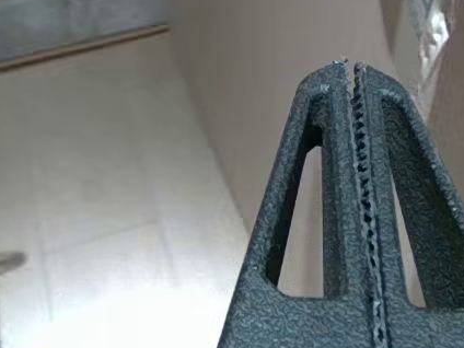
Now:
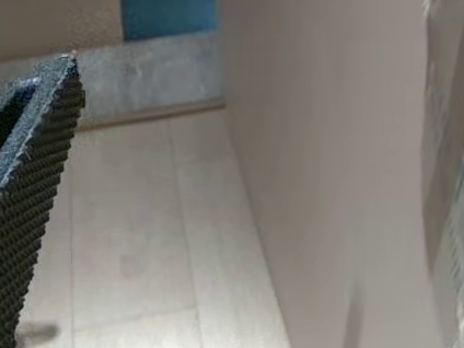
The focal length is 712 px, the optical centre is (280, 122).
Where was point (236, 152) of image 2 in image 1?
[183, 72]
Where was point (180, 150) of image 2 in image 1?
[126, 76]
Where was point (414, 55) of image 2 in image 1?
out of view
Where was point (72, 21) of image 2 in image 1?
out of view
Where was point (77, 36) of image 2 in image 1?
out of view
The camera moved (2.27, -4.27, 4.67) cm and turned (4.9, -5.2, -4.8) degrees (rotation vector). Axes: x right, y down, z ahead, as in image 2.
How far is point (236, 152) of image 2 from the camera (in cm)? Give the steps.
In image 1: (183, 72)
Lens distortion: small
Without the rotation = (183, 72) rotated by (-4.9, 5.2, 4.8) degrees = (250, 128)
Shift in y = 128 - 152 = -24 px
Pixels from centre = 128 - 122 = 6 px
Depth = (focal length * move down - pixels from centre * move ahead) / shift = (712 * (-4.27) - 6 * 4.67) / (-24) = (-3040.24 - 28.02) / (-24) = -3068.26 / (-24) = 127.8 cm
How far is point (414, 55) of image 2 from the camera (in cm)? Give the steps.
In image 1: out of view, so can't triangulate
Estimated depth ≈ 31.2 cm
